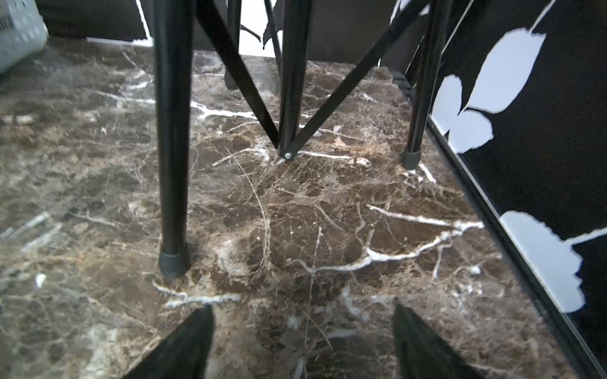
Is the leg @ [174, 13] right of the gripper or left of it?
left
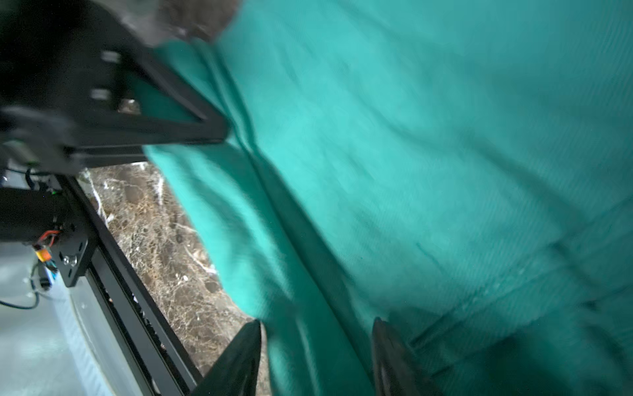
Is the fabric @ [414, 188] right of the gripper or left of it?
right
